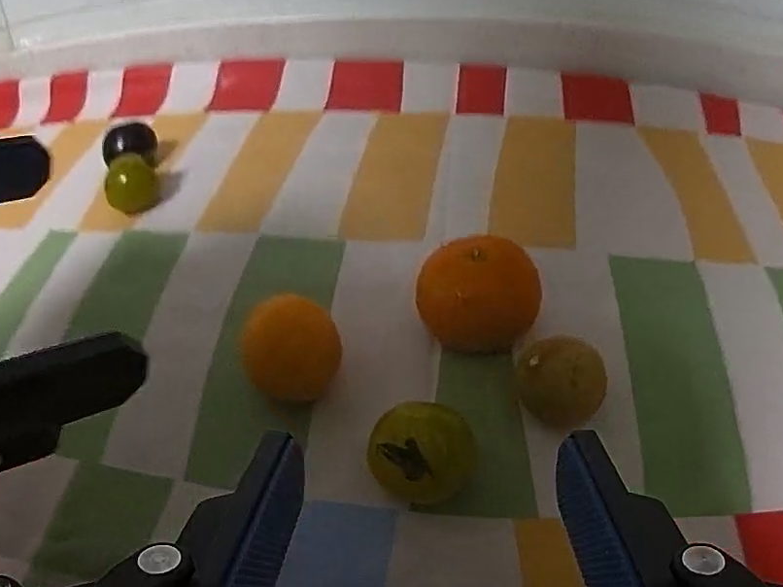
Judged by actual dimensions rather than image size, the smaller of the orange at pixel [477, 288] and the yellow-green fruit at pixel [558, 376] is the yellow-green fruit.
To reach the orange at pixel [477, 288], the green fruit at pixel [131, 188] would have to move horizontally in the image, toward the right.
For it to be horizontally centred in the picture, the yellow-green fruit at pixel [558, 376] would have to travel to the left.
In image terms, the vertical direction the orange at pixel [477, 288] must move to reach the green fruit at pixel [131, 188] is up.
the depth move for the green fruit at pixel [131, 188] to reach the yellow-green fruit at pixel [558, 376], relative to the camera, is closer
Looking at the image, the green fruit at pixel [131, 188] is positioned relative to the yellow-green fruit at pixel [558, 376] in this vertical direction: up.
